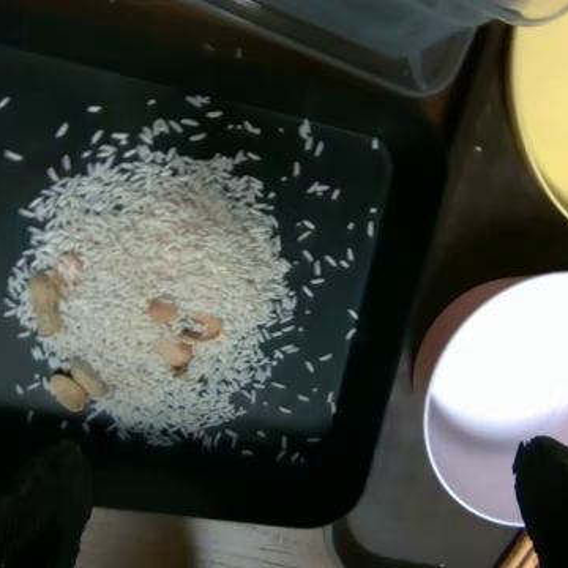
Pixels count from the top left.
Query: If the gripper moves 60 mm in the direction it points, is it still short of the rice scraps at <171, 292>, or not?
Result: Yes.
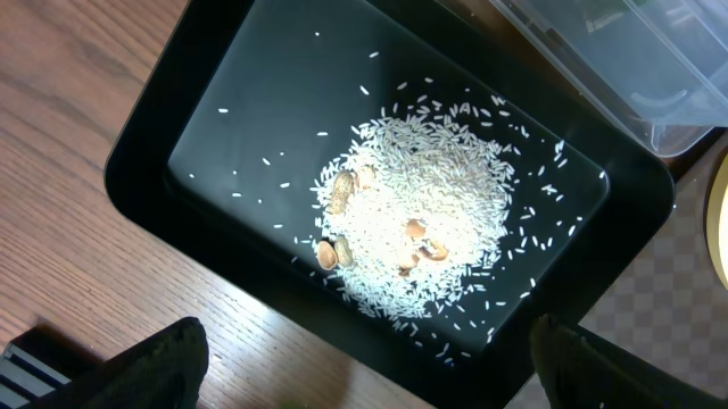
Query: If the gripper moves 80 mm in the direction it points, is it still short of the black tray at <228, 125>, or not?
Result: Yes.
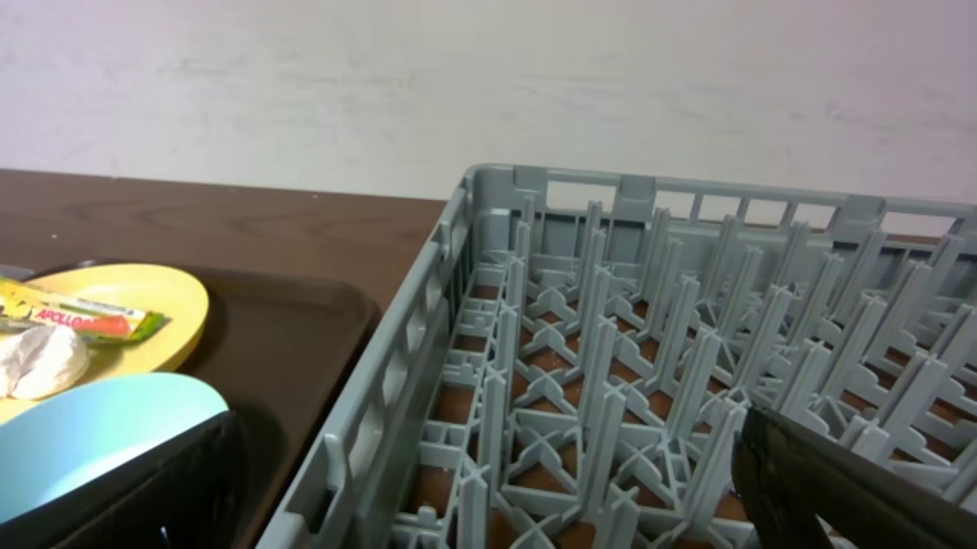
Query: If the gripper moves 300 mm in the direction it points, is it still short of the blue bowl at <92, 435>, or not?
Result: No.
